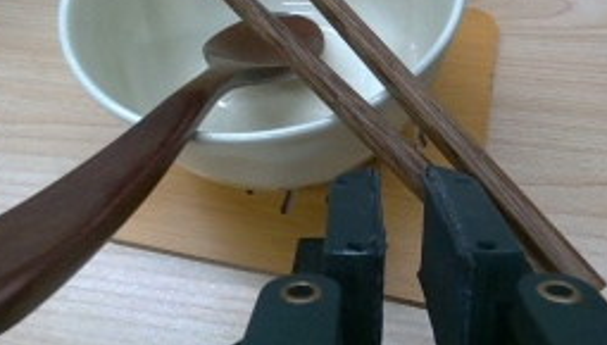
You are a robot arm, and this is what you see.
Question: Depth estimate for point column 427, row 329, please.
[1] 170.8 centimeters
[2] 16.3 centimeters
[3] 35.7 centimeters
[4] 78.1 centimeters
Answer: [2] 16.3 centimeters

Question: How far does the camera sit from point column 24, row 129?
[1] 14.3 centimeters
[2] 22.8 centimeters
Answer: [2] 22.8 centimeters

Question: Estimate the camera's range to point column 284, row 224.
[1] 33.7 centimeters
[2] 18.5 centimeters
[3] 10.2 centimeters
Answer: [2] 18.5 centimeters

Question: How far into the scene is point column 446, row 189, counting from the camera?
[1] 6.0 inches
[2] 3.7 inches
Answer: [2] 3.7 inches

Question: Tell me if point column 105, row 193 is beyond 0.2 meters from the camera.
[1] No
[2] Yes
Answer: [1] No

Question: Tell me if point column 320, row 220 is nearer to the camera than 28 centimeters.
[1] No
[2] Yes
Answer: [2] Yes

